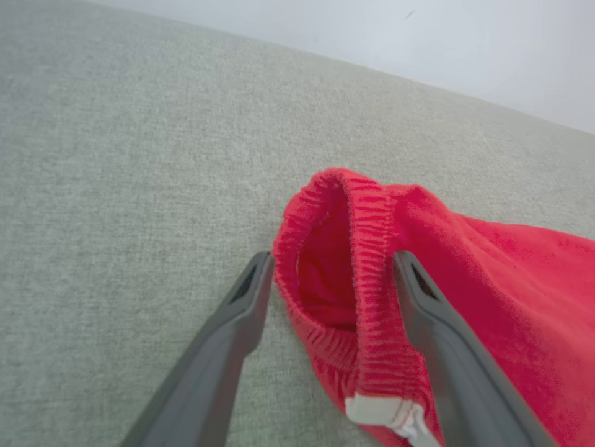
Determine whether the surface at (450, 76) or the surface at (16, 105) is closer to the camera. The surface at (16, 105)
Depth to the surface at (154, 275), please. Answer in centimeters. Roughly 12.1 cm
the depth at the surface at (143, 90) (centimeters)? Roughly 18.1 cm
